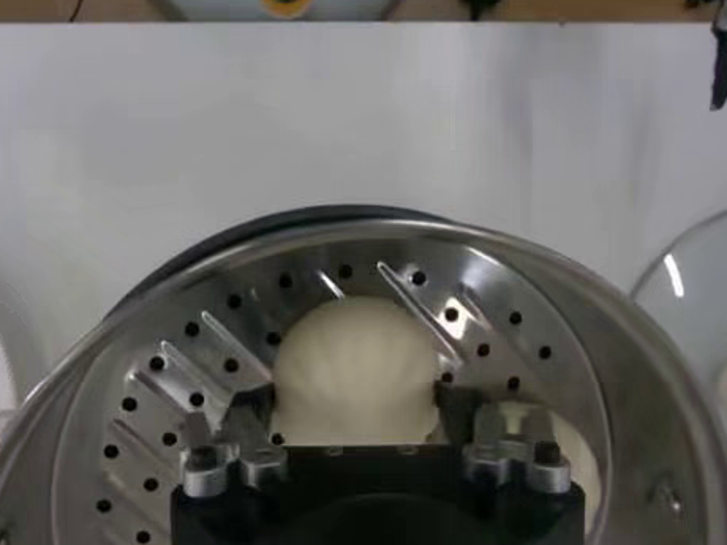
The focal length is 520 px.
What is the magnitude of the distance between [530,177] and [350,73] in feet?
0.52

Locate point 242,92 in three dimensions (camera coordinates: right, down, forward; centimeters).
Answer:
(-8.5, -12.6, 36.2)

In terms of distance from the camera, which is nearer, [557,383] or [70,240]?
[557,383]

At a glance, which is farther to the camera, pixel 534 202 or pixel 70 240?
pixel 534 202

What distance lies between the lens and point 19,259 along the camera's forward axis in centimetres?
34.7

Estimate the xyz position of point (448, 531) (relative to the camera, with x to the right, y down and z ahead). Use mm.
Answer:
(20, 62, 126)

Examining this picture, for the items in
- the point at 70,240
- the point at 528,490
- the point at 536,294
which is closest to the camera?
the point at 528,490

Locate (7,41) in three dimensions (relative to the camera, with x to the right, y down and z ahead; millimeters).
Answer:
(-234, -152, 328)

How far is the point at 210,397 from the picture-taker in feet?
0.78

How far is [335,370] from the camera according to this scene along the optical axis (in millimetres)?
227

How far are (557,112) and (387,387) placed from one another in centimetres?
28.5

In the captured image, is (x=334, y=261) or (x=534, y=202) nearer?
(x=334, y=261)

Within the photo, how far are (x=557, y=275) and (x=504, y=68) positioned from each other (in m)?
0.26

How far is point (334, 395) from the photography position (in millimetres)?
225

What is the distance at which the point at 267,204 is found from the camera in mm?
374

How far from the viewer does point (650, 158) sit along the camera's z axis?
1.404 feet

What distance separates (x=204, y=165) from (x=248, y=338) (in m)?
0.18

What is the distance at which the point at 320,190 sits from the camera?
14.86 inches

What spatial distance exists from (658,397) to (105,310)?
1.115 ft

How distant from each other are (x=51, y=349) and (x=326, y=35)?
0.977ft

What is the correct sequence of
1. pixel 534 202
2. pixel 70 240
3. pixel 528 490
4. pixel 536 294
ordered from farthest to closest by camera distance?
pixel 534 202
pixel 70 240
pixel 536 294
pixel 528 490

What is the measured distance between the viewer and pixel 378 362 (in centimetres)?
22.9

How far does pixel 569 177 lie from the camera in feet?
1.37
